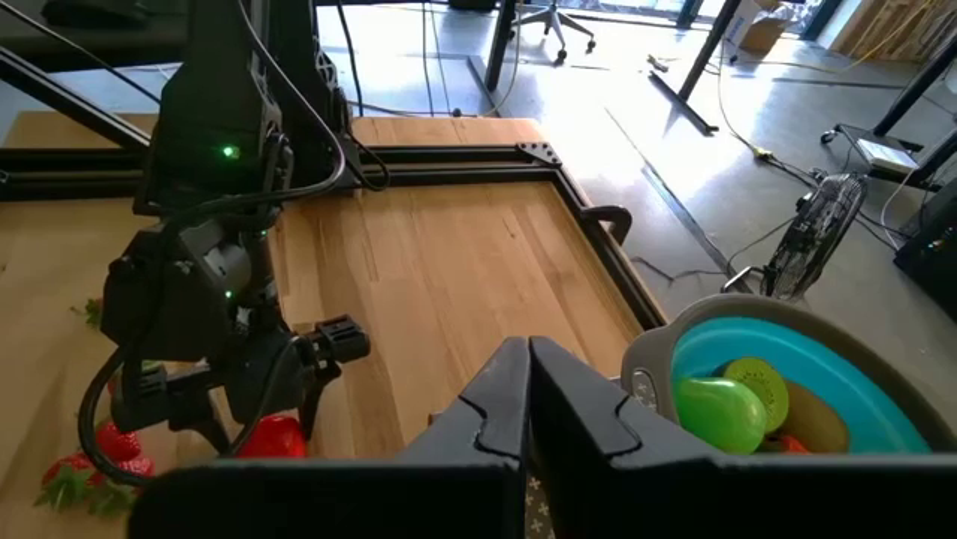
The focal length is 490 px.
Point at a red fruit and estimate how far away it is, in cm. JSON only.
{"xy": [117, 443], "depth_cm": 37.3}
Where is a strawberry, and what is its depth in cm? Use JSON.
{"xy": [71, 479], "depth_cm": 35.2}
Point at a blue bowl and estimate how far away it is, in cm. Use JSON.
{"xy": [725, 339], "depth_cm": 35.3}
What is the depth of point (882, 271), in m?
2.39
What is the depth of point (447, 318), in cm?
55.6
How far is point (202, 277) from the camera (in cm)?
25.9
